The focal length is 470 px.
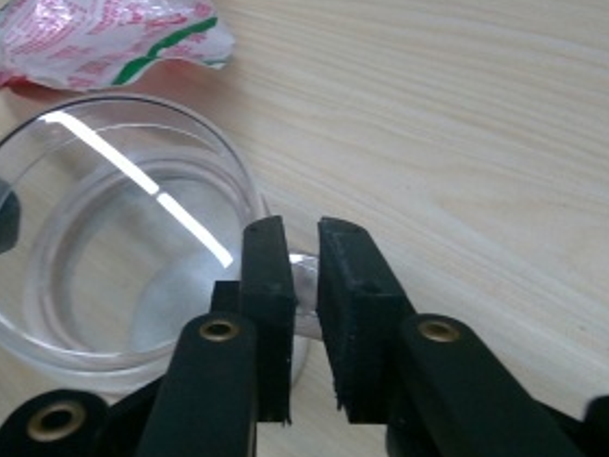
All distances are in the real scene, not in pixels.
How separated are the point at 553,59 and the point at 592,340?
153mm

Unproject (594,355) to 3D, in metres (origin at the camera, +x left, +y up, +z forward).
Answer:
(-0.113, -0.050, 0.196)

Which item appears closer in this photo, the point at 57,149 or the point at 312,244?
the point at 57,149

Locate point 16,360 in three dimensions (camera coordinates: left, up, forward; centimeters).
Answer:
(14.4, -6.6, 22.2)

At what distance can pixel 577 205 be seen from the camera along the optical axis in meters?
0.226

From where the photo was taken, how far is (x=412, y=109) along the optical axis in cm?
26.2

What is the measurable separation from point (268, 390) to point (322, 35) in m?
0.266

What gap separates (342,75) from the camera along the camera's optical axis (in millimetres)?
281

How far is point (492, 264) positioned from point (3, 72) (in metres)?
0.309

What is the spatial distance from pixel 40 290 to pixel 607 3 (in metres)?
0.321

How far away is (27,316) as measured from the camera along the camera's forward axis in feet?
0.394

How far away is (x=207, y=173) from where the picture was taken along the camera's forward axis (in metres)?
0.145

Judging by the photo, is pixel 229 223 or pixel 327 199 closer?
pixel 229 223

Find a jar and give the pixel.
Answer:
(109, 253)

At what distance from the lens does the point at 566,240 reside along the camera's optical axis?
21.9 cm

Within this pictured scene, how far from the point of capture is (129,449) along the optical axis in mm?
59

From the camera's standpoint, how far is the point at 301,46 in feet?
0.972

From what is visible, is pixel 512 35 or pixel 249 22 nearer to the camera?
pixel 512 35
